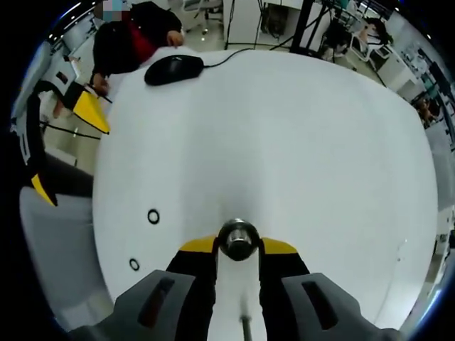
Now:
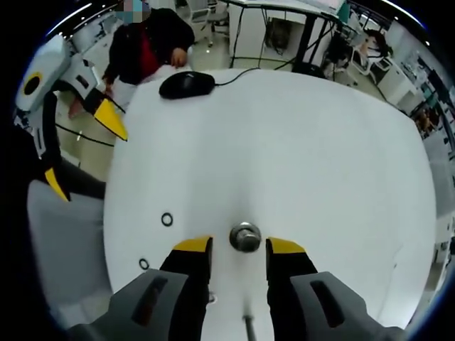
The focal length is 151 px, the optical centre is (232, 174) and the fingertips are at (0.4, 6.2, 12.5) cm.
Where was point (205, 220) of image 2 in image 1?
[194, 217]
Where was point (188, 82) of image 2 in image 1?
[175, 66]
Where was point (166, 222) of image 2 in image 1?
[152, 220]
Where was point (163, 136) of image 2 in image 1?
[149, 125]
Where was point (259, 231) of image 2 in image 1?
[254, 229]
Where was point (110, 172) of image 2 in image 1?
[97, 168]
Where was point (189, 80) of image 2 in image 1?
[176, 64]
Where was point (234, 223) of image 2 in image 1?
[227, 220]
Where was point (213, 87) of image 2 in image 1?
[202, 69]
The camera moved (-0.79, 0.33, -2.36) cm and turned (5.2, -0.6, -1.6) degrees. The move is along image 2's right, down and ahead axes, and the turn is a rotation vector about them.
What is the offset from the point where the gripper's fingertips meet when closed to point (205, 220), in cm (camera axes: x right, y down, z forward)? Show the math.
Same point in image 1: (194, 217)
Lens distortion: small
With the camera's turn undone = (194, 217) rotated by (-5.2, 0.6, 1.6) degrees = (193, 231)
Disparity in x = 193 − 205 = -12 px
Pixels from centre = 193 − 232 = -39 px
Depth = (focal length × move right − pixels from centre × move ahead) / disparity = (151 × (-0.79) − (-39) × (-2.36)) / (-12) = (-119.29 − 92.04) / (-12) = -211.33 / (-12) = 17.6 cm
Right of the camera ≈ -3.4 cm
Down from the camera ≈ 5.7 cm
Offset = (right, down, depth) − fingertips = (-3.4, 5.7, 17.6) − (0.4, 6.2, 12.5) = (-3.8, -0.5, 5.1) cm
Between the fingers? no
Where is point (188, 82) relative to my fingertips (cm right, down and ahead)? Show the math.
Same point in image 1: (175, 66)
Lens distortion: too large to triangulate
Depth by eye ≈ 22.8 cm
Right of the camera ≈ -8.0 cm
Down from the camera ≈ -16.5 cm
Offset = (right, down, depth) − fingertips = (-8.0, -16.5, 22.8) − (0.4, 6.2, 12.5) = (-8.4, -22.7, 10.3) cm
Between the fingers? no
